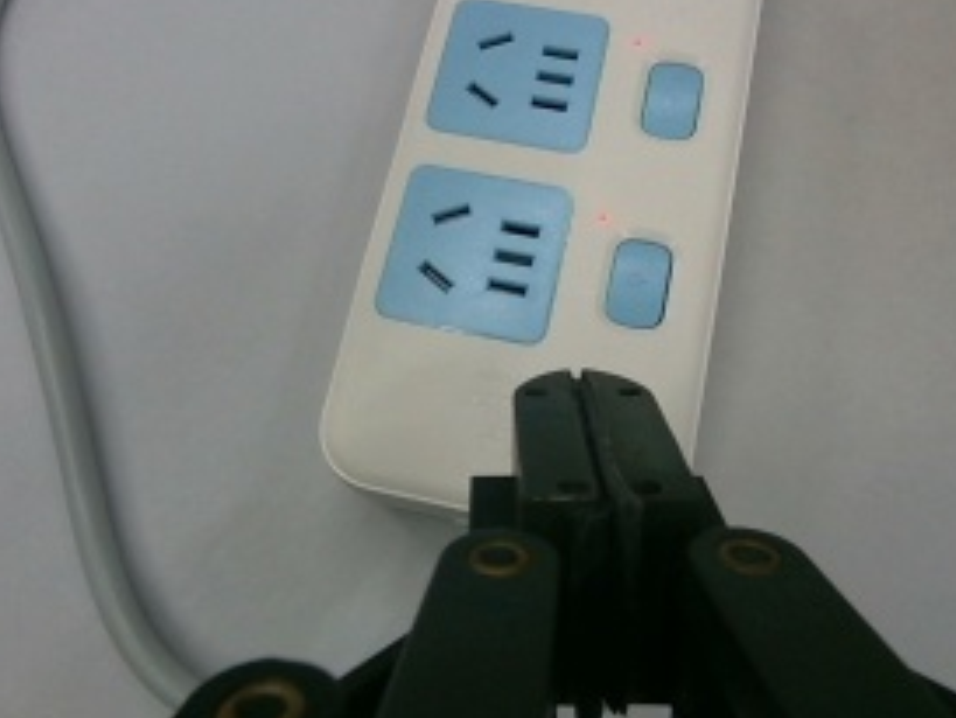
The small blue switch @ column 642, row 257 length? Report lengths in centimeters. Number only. 1.8
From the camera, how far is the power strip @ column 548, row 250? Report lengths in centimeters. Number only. 15.1
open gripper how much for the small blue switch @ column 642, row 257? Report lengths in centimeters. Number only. 1.2
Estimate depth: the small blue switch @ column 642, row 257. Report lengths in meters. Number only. 0.151
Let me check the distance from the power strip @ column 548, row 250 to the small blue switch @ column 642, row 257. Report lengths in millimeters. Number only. 19
